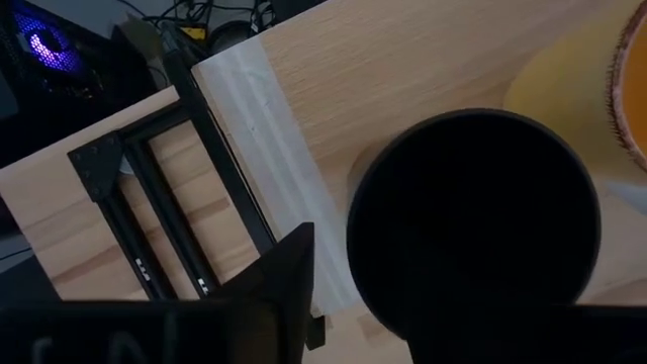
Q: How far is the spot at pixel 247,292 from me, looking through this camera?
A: 6.2cm
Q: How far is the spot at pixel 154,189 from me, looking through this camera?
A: 36.3cm
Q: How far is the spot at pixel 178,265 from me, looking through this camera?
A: 38.6cm
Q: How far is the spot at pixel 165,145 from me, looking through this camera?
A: 37.0cm
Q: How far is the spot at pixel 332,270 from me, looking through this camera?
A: 23.1cm
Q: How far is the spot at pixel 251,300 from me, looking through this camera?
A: 5.9cm
